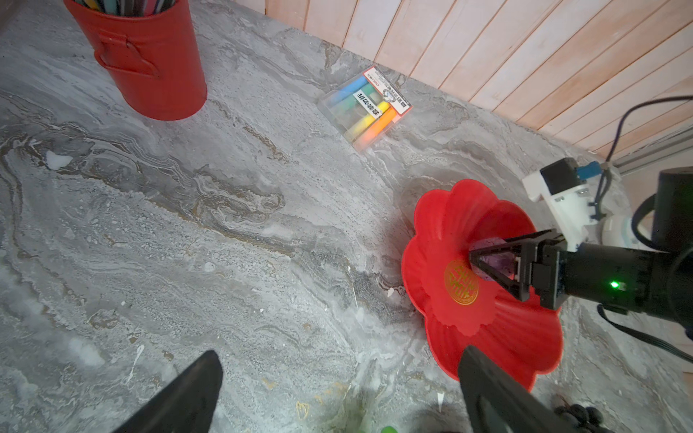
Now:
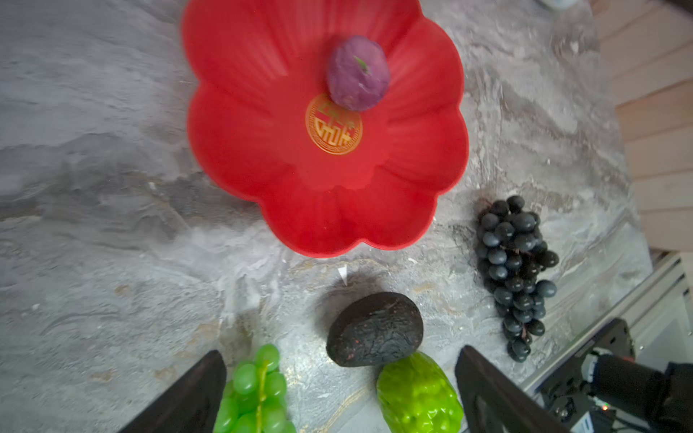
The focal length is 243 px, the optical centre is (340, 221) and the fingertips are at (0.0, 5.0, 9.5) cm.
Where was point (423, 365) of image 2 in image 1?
out of view
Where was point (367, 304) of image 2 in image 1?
out of view
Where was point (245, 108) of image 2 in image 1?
[418, 250]
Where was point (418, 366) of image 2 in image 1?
out of view
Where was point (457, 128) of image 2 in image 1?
[553, 328]
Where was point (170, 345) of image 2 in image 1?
[314, 386]
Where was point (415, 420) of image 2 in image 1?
out of view
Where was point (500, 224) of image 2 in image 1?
[580, 428]
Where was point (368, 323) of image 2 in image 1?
out of view
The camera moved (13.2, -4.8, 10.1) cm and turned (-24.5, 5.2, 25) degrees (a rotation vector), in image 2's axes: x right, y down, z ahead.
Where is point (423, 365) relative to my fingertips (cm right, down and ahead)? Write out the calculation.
In image 1: out of view, so can't triangulate
Estimated depth ~ 22.2 cm
Right of the camera ~ 7.6 cm
Down from the camera ~ 12.4 cm
From the fingertips = (right, down, depth) - fingertips = (7.6, 12.4, 22.2) - (0.0, 5.0, 9.5) = (7.6, 7.4, 12.7) cm
Is that point where the fingertips would close? no
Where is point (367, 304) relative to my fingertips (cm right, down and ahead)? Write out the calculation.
In image 1: out of view, so can't triangulate
Estimated depth ~ 21.7 cm
Right of the camera ~ 2.5 cm
Down from the camera ~ 7.0 cm
From the fingertips = (right, down, depth) - fingertips = (2.5, 7.0, 21.7) - (0.0, 5.0, 9.5) = (2.5, 2.0, 12.2) cm
Is that point where the fingertips would close? no
